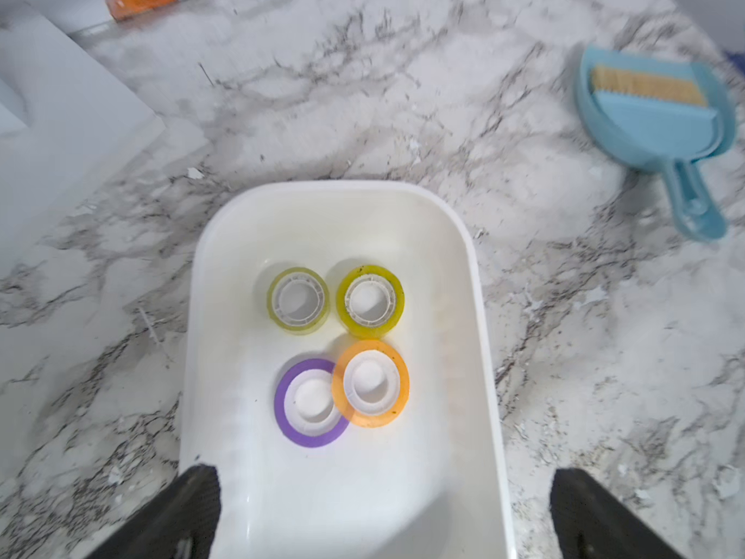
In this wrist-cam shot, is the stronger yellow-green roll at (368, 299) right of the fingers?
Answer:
No
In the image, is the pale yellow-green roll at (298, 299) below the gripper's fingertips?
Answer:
No
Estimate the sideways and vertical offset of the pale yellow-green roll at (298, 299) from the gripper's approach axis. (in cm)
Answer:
left by 5.8, then down by 3.7
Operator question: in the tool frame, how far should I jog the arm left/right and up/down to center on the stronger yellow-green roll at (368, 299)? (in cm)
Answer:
left by 1.0, then down by 4.1
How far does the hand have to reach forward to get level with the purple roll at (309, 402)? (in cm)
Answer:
11.7
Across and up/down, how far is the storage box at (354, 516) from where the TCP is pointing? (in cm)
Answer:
left by 1.8, then down by 14.0
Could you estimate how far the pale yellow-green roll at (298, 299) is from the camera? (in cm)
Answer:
25.0
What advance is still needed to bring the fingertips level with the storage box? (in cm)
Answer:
7.9
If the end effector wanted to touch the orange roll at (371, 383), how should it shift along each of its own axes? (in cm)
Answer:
left by 0.8, then down by 8.2, then forward by 12.7
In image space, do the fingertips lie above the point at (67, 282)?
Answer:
No
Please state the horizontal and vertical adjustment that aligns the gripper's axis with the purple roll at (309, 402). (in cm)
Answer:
left by 4.8, then down by 8.8
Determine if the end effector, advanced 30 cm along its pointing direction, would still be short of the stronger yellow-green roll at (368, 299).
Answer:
No
